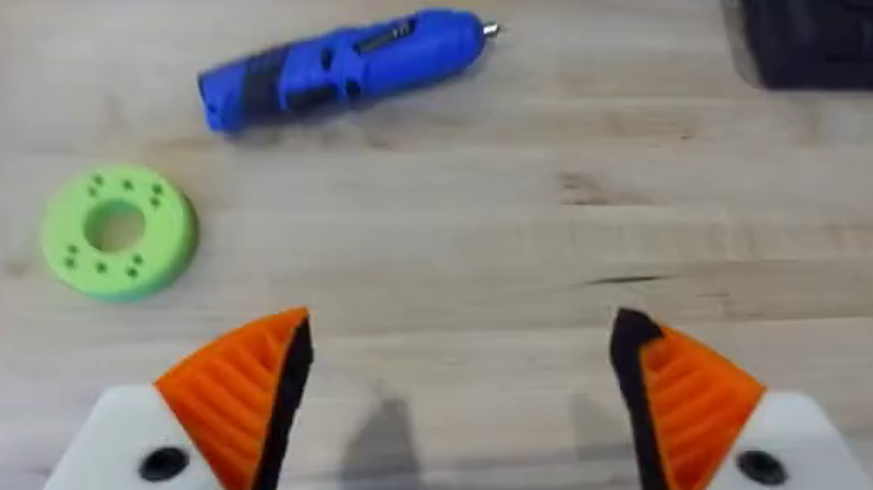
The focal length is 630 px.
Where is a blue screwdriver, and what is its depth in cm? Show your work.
Position in the image: (339, 69)
Endpoints: (204, 107), (495, 28)
Size in the image = sqrt((495 - 204)**2 + (107 - 28)**2) = 302 px
Actual size ~ 22.1 cm
Distance = focal length * actual size / size in the image = 630 * 22.1 / 302 = 46.1 cm
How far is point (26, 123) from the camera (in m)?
0.430
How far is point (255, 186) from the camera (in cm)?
43.4
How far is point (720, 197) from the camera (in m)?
0.470
